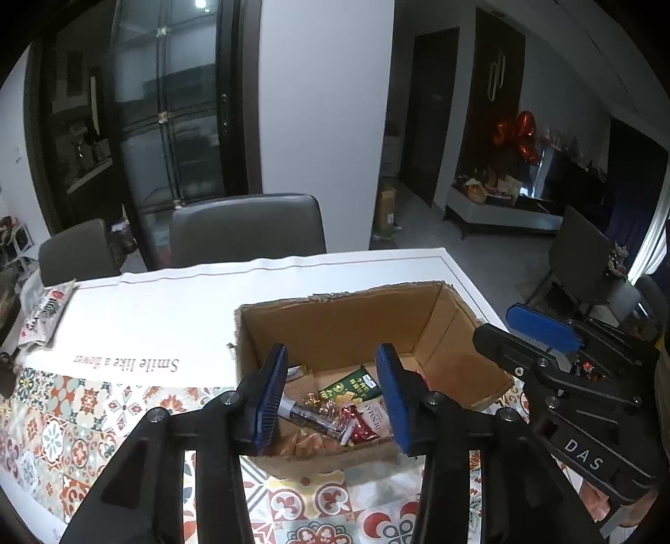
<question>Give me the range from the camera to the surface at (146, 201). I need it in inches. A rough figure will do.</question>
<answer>45 inches.</answer>
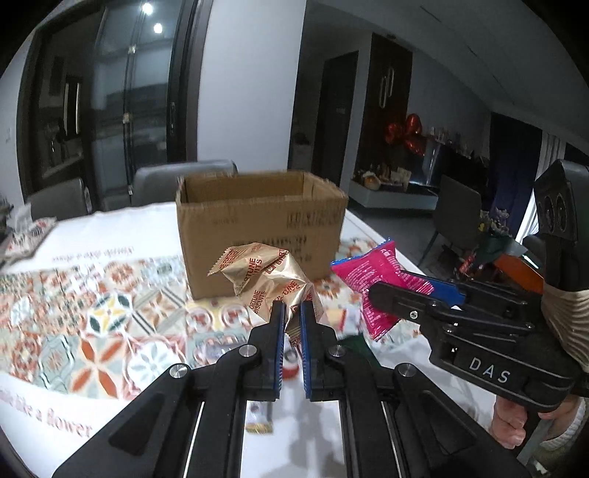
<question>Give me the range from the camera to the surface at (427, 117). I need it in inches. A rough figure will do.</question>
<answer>91 inches.</answer>
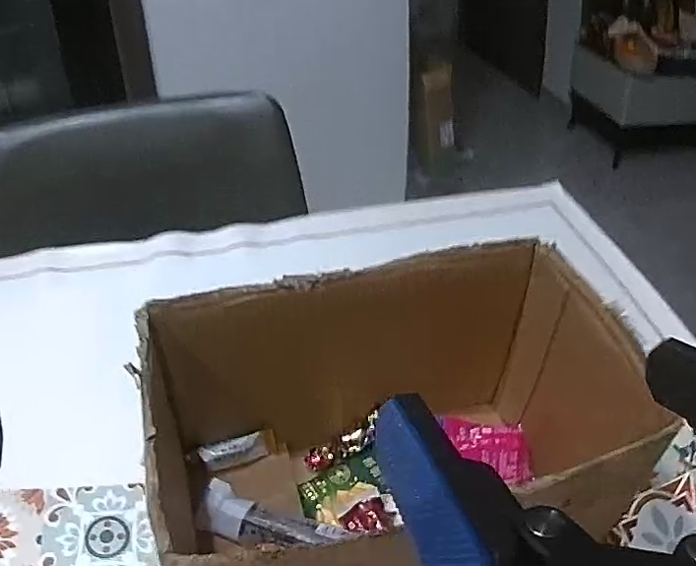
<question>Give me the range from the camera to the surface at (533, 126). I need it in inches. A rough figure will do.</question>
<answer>99 inches.</answer>
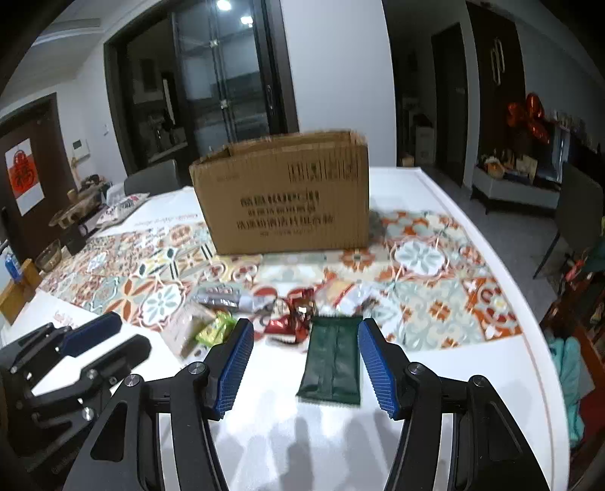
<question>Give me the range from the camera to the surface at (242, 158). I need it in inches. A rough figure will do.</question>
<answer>10 inches.</answer>
